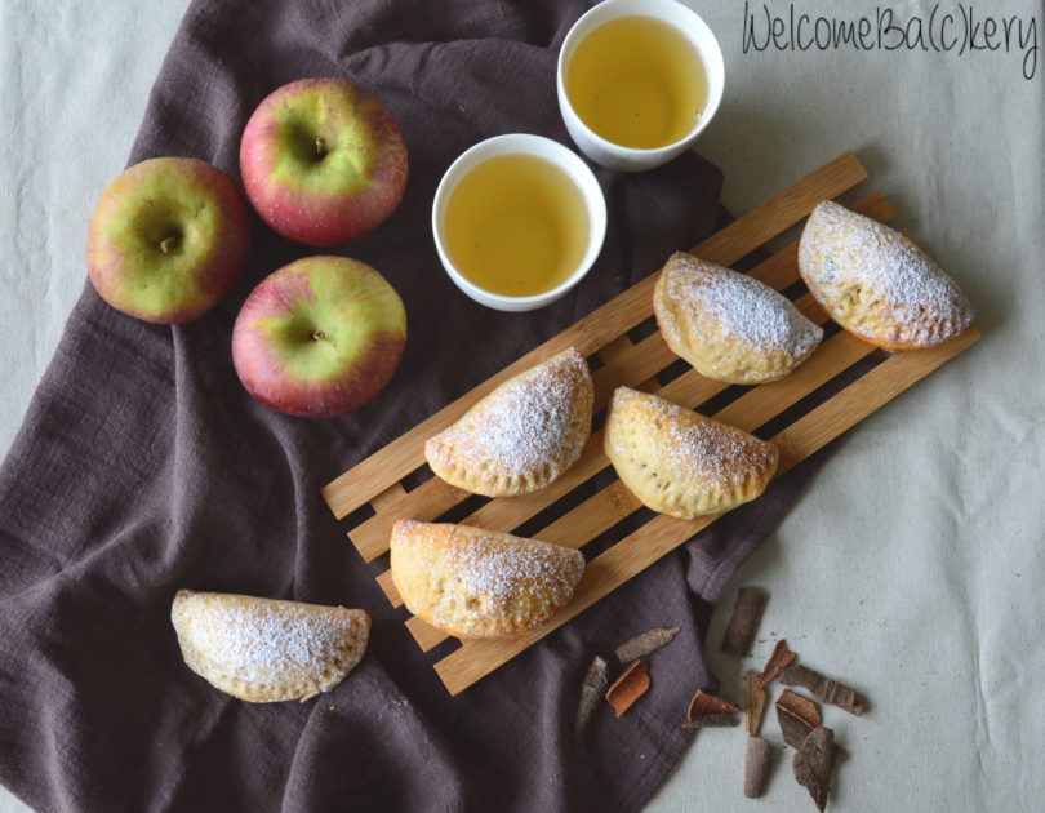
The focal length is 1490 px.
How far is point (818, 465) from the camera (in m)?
0.676
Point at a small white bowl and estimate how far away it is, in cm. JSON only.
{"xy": [536, 151], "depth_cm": 64.6}
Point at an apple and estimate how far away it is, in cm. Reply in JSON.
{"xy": [319, 337], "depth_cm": 63.3}
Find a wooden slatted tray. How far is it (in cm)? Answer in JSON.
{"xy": [637, 374], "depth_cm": 67.0}
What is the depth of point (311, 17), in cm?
68.2
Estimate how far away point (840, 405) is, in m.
0.670
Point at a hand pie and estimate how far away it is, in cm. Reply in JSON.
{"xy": [268, 644], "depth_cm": 64.2}
